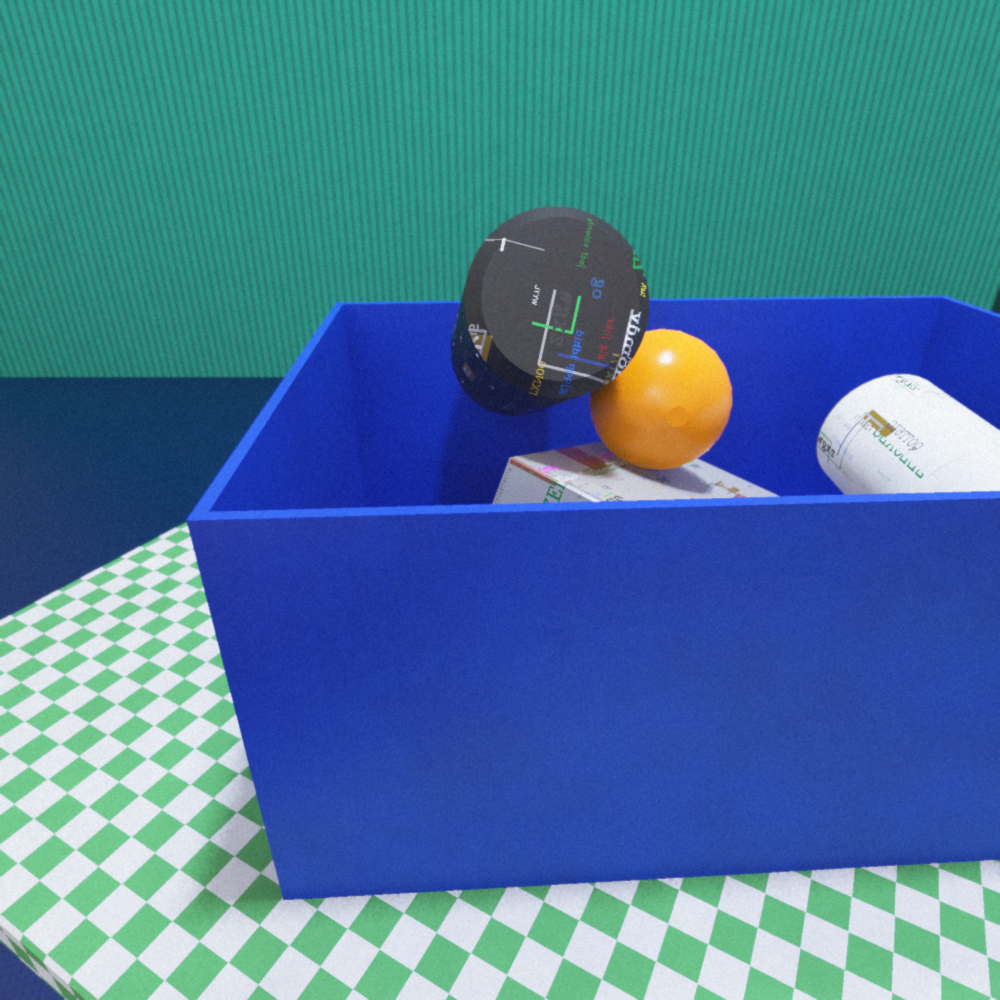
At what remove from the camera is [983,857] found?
27.5 cm

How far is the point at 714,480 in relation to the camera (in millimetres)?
373

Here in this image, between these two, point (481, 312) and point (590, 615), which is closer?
point (590, 615)

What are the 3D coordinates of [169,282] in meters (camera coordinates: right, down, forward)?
(-1.482, -0.975, 3.032)

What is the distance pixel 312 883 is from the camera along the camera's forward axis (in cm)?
25.7

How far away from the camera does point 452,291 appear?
3.060 meters

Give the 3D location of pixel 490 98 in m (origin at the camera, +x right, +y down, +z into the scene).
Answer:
(-0.038, -1.604, 2.701)

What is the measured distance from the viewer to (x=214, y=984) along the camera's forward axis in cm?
23.5

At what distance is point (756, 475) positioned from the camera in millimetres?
477

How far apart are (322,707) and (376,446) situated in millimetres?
257

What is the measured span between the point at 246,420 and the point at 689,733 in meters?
2.783

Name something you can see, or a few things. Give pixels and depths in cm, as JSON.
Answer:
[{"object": "jar", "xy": [548, 311], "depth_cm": 25.5}]

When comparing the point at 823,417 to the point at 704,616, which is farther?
the point at 823,417

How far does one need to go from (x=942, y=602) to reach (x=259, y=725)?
0.218m

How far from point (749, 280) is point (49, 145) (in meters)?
3.017

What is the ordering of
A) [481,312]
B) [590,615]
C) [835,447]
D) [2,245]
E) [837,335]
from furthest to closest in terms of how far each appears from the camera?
[2,245] → [837,335] → [835,447] → [481,312] → [590,615]

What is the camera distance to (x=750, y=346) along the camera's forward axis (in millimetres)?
431

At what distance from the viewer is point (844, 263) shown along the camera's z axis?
3014mm
